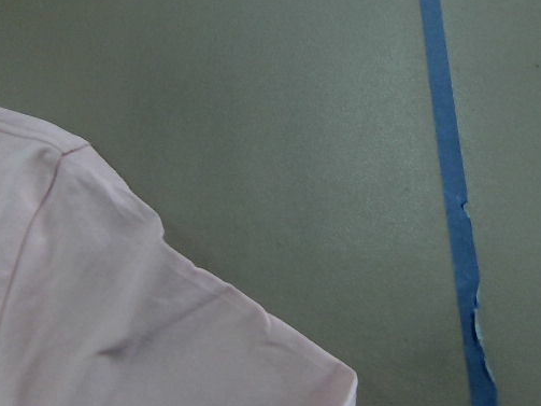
distance camera to point (250, 261):
8.3 inches.
point (96, 279) z distance from camera:
8.4 inches.
distance from camera to point (142, 335):
8.0 inches.
depth at point (34, 231):
8.9 inches.
range to point (525, 100):
8.8 inches.
point (34, 4) z-depth:
10.7 inches.
